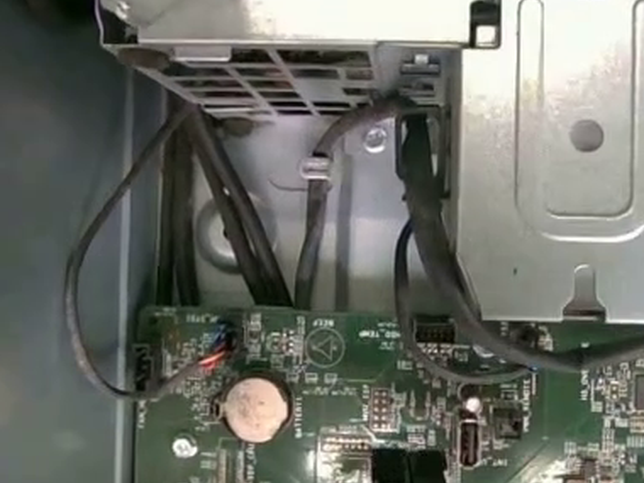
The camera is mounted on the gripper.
Input: Camera-to-metal drive cage at pixel <580, 60> range in cm?
Output: 12.4
Input: Does the spot at pixel <622, 482> appear deeper in the image than the spot at pixel <449, 151>?
Output: yes
Input: Range to the small upright connector at pixel <468, 444> in cm?
Output: 19.7
Input: Tell me: the spot at pixel <233, 316> or the spot at pixel <11, 83>, which is nearer the camera?
Output: spot at pixel <11, 83>
Input: Give me the range from the camera to the spot at pixel <175, 210>. Answer in cm.
Output: 23.2
